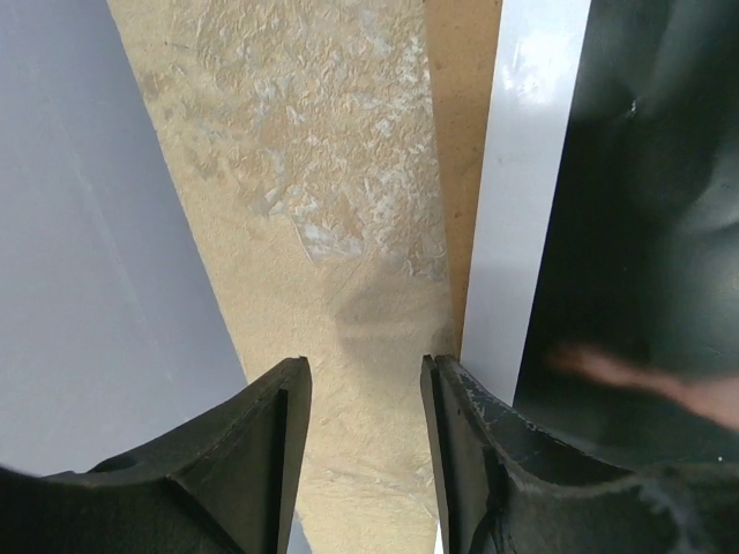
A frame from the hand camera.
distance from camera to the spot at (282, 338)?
18.2 centimetres

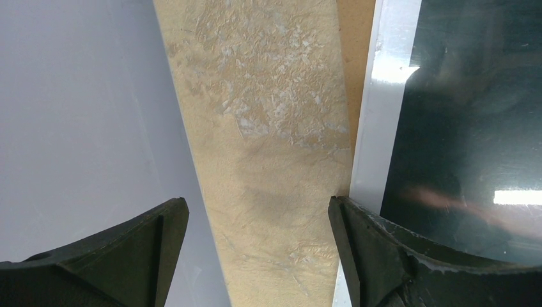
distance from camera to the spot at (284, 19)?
13.5 centimetres

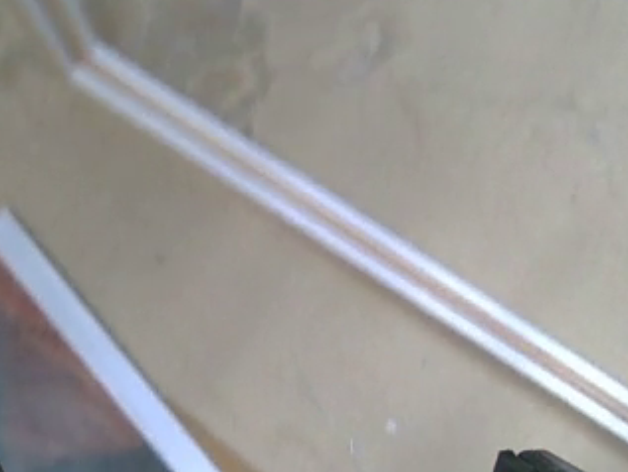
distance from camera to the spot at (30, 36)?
43.3 centimetres

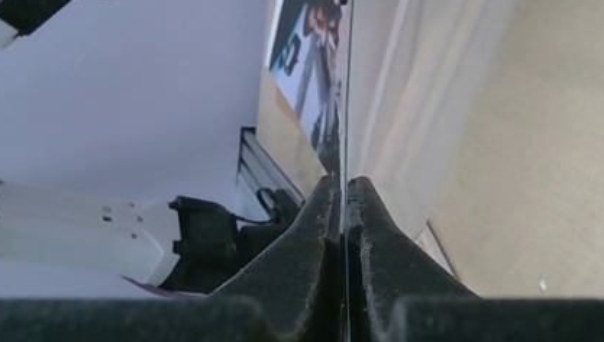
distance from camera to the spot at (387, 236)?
10.2 centimetres

